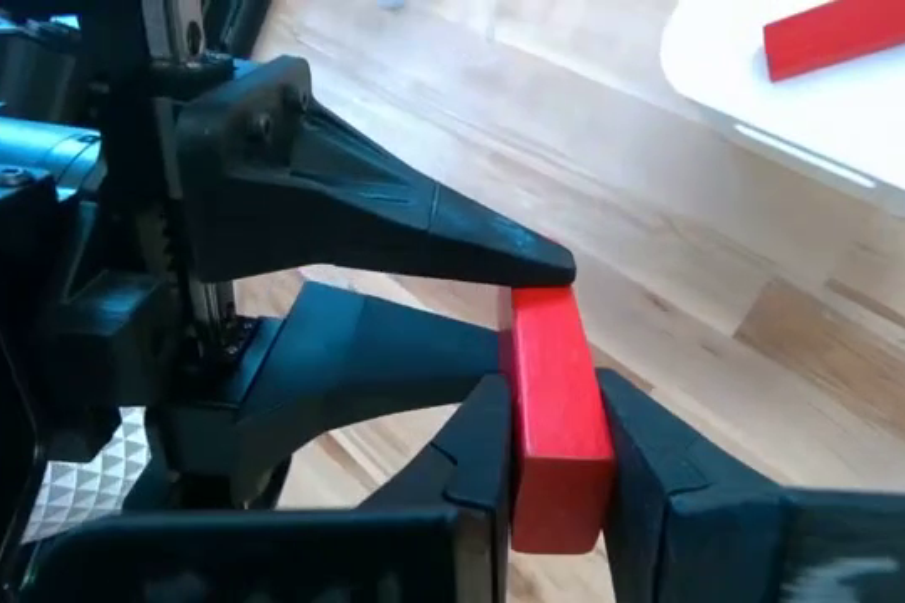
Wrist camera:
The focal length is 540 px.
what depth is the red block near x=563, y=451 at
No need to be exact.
It's roughly 8 cm from the lens.
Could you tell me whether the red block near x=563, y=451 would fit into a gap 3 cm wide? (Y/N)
Y
